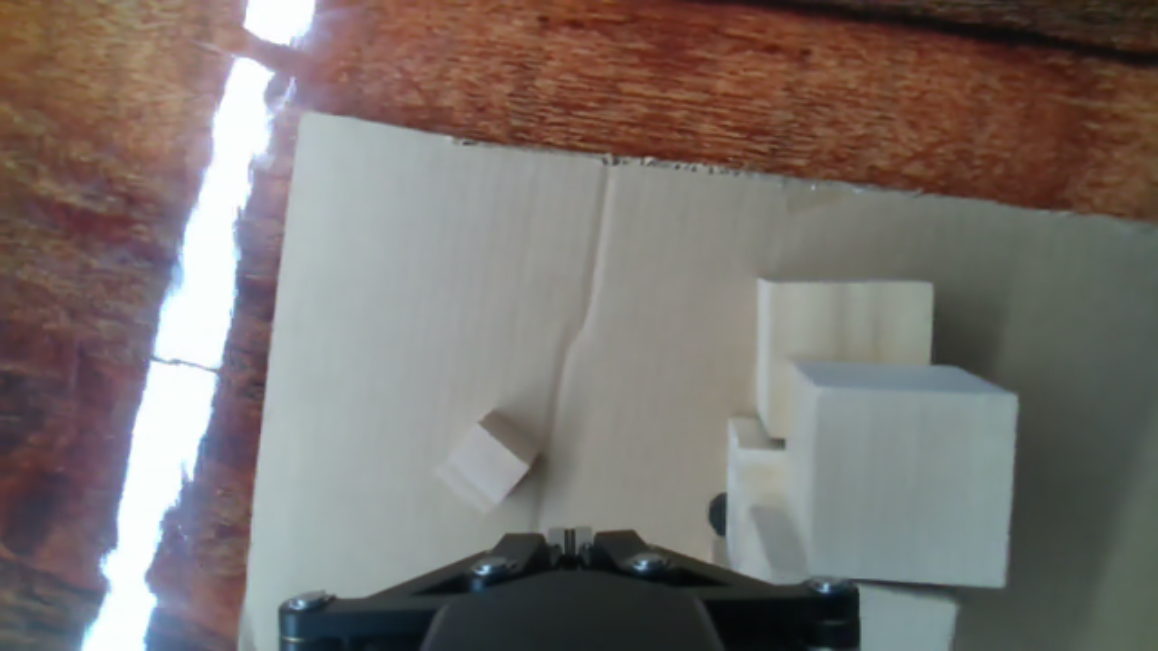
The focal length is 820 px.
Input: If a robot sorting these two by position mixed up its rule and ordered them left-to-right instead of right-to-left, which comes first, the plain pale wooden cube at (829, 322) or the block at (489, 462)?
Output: the block
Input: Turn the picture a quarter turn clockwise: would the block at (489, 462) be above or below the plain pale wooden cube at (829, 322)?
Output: above
